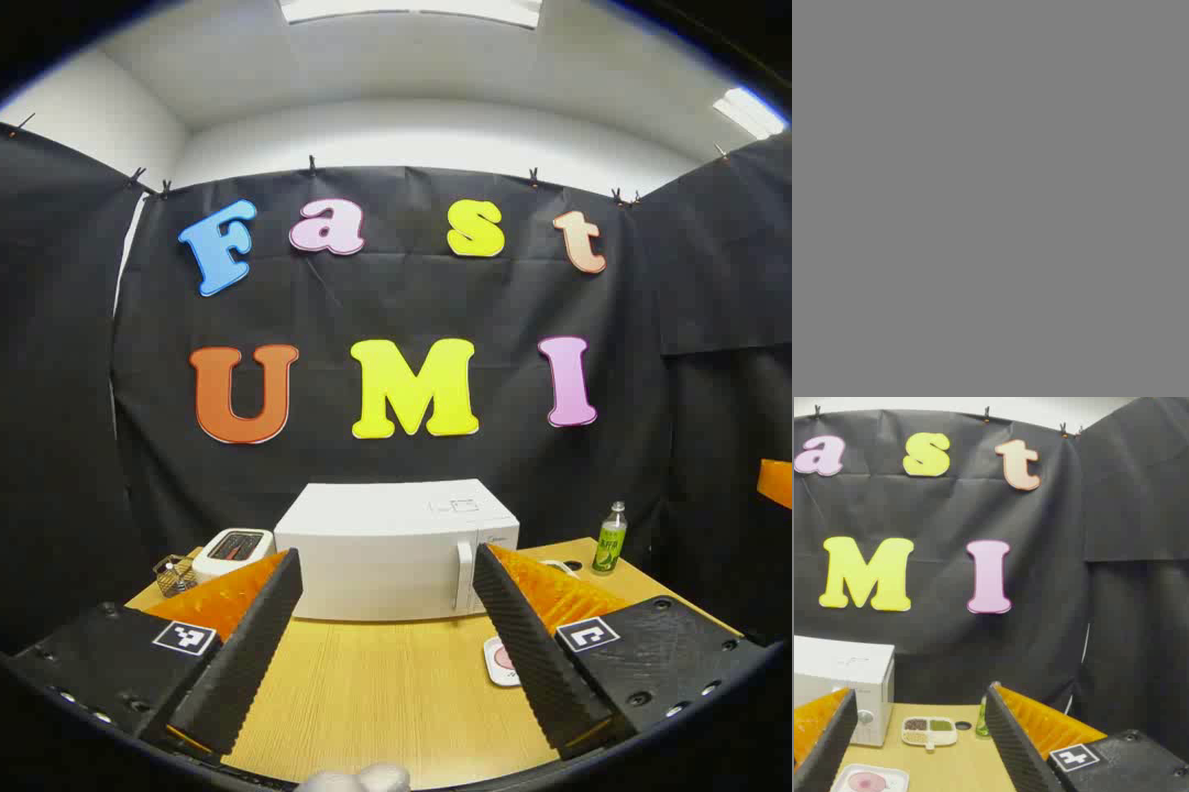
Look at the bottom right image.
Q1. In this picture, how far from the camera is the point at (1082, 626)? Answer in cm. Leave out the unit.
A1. 110.3

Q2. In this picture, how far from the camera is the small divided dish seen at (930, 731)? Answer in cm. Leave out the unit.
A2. 66.7

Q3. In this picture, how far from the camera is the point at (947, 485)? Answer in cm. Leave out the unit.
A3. 95.5

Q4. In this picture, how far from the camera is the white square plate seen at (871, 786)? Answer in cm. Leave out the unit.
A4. 39.1

